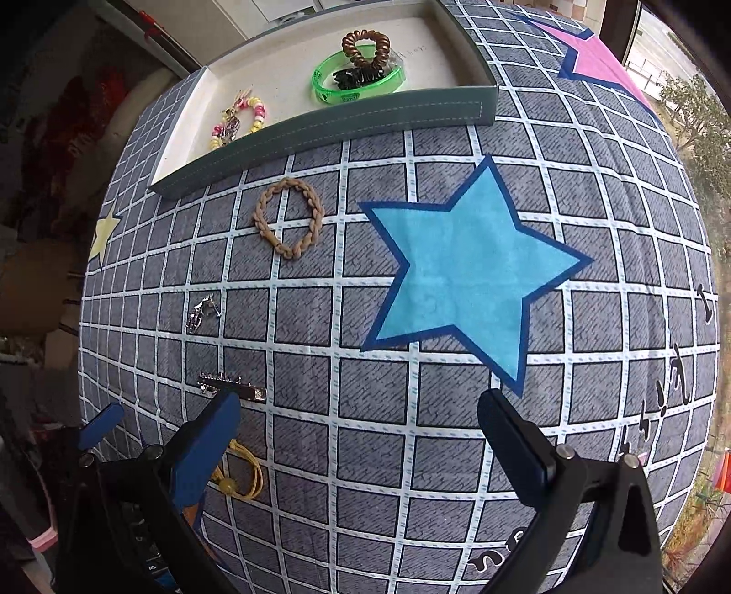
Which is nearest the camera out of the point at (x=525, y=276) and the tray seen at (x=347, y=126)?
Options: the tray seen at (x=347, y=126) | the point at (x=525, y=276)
the point at (x=525, y=276)

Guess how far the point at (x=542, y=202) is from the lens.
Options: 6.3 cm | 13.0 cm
13.0 cm

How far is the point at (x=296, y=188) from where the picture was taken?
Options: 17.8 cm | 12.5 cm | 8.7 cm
17.8 cm

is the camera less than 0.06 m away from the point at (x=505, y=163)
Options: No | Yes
No

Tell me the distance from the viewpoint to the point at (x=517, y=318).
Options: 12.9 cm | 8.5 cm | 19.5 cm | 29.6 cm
12.9 cm

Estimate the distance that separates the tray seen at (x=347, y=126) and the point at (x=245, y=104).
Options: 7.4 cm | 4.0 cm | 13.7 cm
13.7 cm

